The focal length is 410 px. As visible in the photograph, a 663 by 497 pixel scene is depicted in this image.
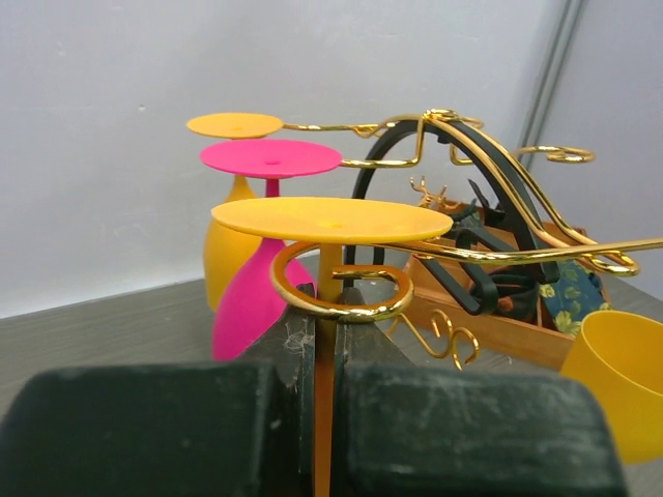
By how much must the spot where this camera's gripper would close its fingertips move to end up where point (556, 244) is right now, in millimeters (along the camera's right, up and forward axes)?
(98, 19, 23)

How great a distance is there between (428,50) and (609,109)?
1.106 feet

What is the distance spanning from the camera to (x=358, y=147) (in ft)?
2.106

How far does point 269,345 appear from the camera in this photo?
9.1 cm

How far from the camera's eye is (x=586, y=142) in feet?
2.376

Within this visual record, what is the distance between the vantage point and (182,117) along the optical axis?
497mm

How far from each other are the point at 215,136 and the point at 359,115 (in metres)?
0.368

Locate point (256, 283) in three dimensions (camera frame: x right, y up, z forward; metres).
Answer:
(-0.044, -0.019, 0.236)

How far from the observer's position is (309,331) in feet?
0.322

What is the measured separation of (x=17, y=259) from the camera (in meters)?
0.477

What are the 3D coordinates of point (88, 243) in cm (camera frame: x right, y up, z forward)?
(-30.7, 0.8, 50.9)

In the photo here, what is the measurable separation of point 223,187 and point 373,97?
10.34 inches

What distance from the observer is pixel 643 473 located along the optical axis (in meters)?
0.361

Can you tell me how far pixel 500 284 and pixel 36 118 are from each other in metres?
0.560

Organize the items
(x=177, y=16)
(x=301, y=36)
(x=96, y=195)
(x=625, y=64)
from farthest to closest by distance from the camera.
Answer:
(x=625, y=64)
(x=301, y=36)
(x=96, y=195)
(x=177, y=16)

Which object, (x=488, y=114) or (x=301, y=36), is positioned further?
(x=488, y=114)

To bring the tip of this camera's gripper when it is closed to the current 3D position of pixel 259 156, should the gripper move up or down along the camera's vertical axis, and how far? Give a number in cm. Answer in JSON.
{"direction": "up", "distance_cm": 6.7}

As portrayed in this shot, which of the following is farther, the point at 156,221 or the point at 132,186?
the point at 156,221

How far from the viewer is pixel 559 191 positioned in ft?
2.581

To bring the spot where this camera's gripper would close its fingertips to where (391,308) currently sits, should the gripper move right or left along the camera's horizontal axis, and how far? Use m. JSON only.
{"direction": "right", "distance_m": 0.018}

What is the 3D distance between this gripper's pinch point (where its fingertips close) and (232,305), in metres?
0.109

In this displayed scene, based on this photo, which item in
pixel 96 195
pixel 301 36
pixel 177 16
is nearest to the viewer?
pixel 177 16

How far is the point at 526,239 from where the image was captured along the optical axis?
0.184 m

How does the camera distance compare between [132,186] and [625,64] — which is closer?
[132,186]

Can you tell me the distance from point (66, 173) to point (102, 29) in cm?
16.3

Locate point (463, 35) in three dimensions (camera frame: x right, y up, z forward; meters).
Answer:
(0.210, 0.341, 0.640)
